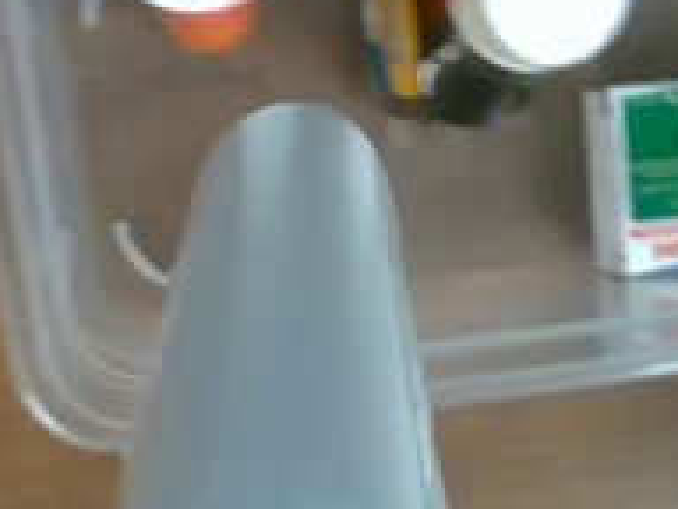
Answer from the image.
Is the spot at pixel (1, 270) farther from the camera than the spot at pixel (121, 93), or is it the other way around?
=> spot at pixel (121, 93)
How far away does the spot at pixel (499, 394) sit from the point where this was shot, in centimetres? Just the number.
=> 24.8
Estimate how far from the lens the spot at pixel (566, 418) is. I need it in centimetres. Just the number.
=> 36.0
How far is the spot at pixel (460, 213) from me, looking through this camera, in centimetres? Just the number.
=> 34.5
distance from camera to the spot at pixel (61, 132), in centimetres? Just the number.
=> 32.7
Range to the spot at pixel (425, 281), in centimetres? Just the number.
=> 34.6
